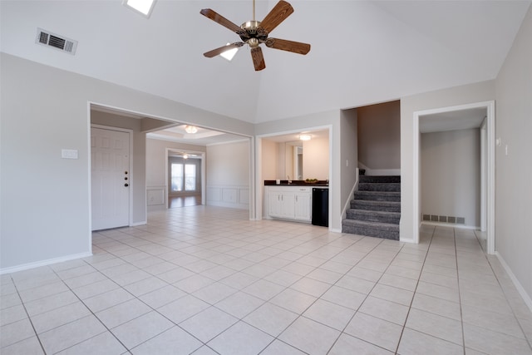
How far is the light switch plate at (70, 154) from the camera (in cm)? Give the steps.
Opposite edges: (61, 153), (78, 154)
True span ≈ 23.8 cm
Apparent span = sqrt((78 - 61)^2 + (154 - 153)^2) = 17 px
Focal length ≈ 240 px
Distance from the camera = focal length * true span / apparent span = 240 * 23.8 / 17 = 336.0 cm
